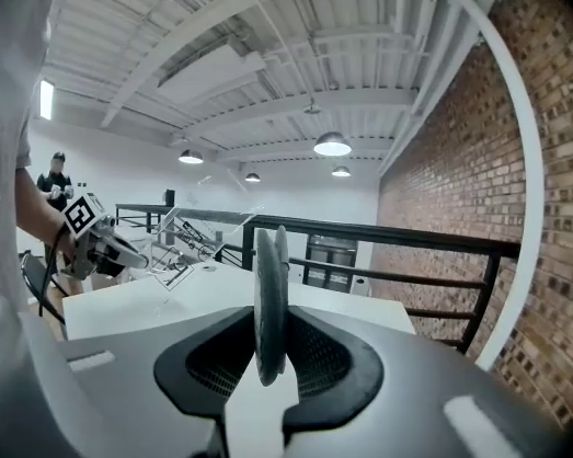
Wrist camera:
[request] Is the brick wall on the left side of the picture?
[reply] No, it's on the right.
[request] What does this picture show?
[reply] A wide-angle view from a gripper shows a white surface beside a dark metal railing, with a brick wall on the right, hanging lamps above, and people on the left, one with a device bearing a black-and-white square marker.
[request] I want to know how far the surface at (157, 312) is from the camera. [m] Answer in a sentence.
[reply] The surface at (157, 312) appears at a camera distance of 0.30 m.
[request] So how far away from us is the point located at (178, 242) in this picture in m? Answer in a sentence.
[reply] Judging by eye, the point located at (178, 242) is 0.29 m from the camera.
[request] Measure how much further back the surface at (184, 135) is relative to the surface at (211, 106). [m] Answer in a sentence.
[reply] The depth offset of the surface at (184, 135) relative to the surface at (211, 106) is 0.71 m.
